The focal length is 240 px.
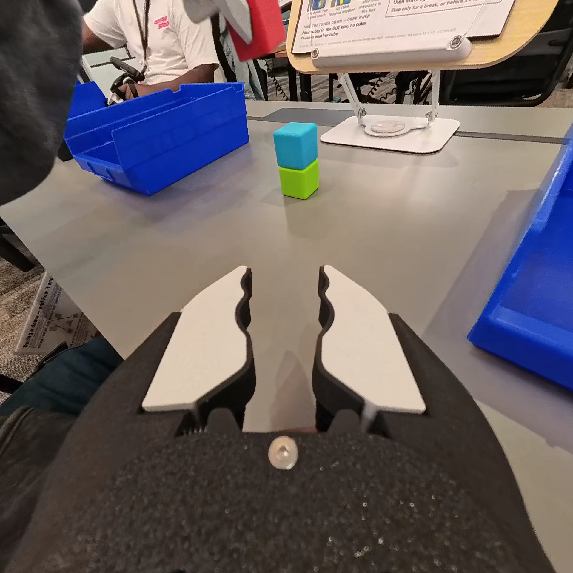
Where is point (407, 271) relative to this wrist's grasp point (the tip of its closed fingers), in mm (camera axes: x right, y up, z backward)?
(117, 5, -87)

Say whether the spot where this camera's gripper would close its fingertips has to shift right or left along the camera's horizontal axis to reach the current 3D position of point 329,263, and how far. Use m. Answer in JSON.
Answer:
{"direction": "right", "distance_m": 0.046}

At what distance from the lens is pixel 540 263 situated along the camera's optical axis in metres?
0.215

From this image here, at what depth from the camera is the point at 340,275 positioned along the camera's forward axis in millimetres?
116

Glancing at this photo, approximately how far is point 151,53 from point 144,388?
162.2 cm

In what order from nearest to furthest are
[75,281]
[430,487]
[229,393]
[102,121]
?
1. [430,487]
2. [229,393]
3. [75,281]
4. [102,121]

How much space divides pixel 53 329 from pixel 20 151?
0.514 meters

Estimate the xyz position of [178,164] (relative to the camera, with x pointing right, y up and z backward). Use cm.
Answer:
(-19.4, 21.9, -43.1)

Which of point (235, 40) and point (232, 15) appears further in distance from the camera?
point (235, 40)

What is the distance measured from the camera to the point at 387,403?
0.062 meters

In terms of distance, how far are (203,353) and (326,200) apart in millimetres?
306

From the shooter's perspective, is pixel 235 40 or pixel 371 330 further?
pixel 235 40

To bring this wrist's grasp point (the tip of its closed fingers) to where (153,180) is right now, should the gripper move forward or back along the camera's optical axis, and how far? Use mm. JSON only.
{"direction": "forward", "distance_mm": 265}

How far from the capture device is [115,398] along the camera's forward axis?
0.063m

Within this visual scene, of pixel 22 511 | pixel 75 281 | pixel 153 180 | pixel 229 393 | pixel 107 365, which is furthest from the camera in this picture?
pixel 153 180

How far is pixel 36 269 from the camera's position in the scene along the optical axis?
1591mm

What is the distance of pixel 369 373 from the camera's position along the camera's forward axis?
7.0 centimetres

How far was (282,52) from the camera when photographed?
70.90 inches

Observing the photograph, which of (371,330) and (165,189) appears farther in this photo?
(165,189)

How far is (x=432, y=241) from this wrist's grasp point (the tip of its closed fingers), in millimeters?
193

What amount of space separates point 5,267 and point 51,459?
2.241 meters

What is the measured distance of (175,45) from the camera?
41.78 inches

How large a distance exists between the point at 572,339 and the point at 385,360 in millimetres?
133

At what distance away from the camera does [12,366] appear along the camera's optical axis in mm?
1092

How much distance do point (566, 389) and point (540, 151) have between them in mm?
379

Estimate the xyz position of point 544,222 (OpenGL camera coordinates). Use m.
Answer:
(0.116, 0.029, -0.108)

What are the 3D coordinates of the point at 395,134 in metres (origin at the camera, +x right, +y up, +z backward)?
(0.200, 0.279, -0.442)
